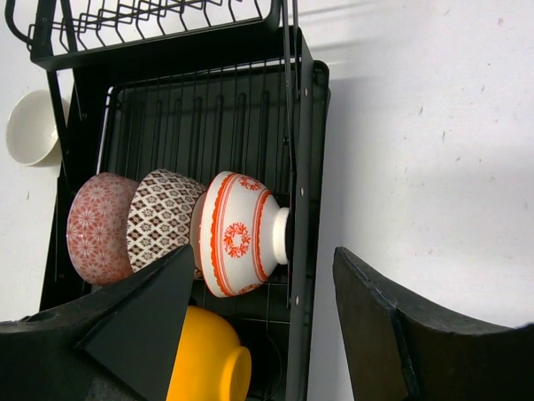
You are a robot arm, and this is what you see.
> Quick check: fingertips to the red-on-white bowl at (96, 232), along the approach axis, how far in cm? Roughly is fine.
10 centimeters.
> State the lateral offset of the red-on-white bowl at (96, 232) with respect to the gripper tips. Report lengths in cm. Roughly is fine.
Left: 15 centimeters.
